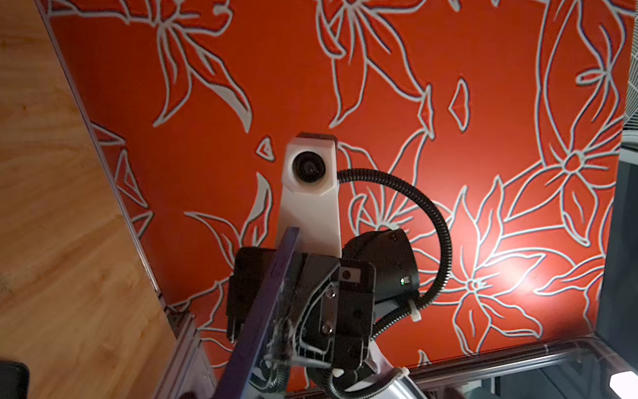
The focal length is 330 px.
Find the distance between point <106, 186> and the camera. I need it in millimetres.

Around 525 millimetres

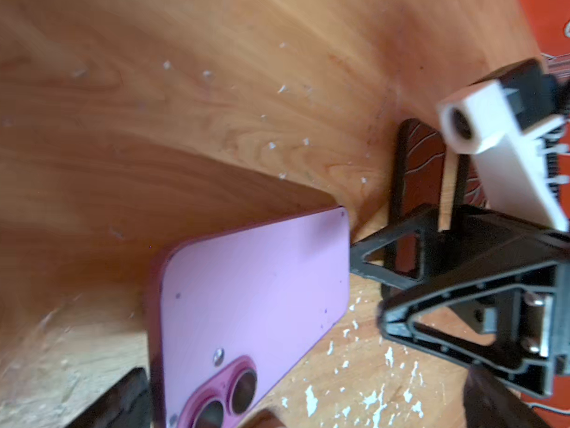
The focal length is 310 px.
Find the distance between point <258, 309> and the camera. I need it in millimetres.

Around 134 millimetres

